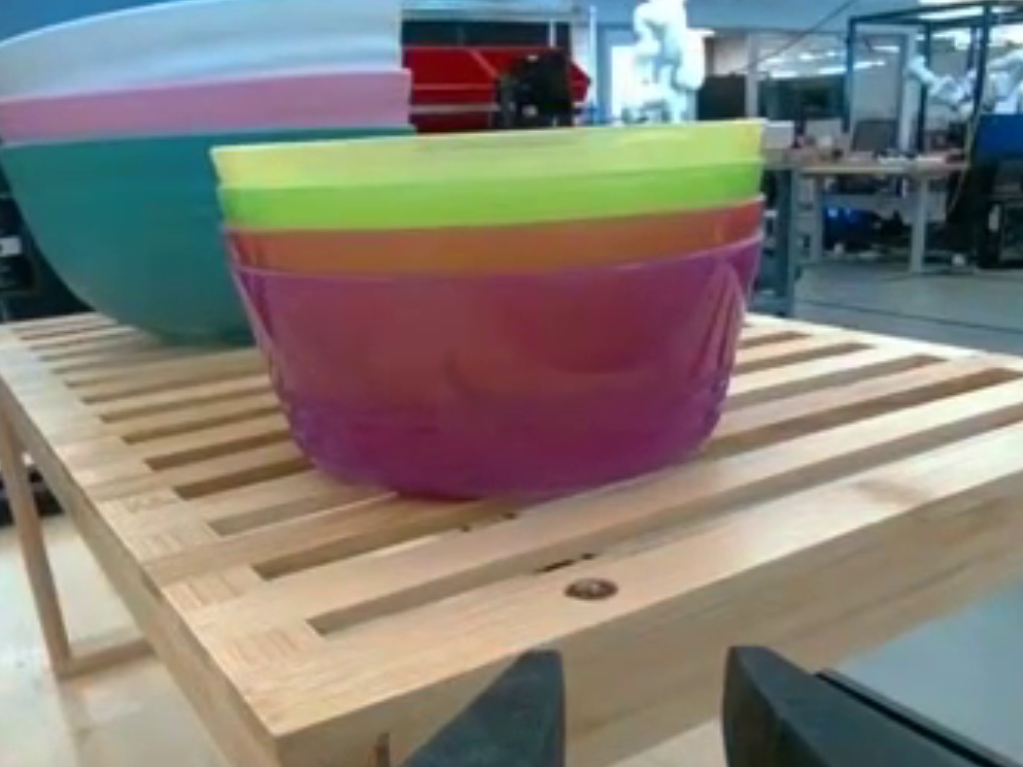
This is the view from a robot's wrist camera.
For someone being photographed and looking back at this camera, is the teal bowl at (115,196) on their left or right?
right
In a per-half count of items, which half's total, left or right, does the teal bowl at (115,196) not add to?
right
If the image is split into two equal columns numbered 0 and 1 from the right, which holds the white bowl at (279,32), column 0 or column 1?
column 1
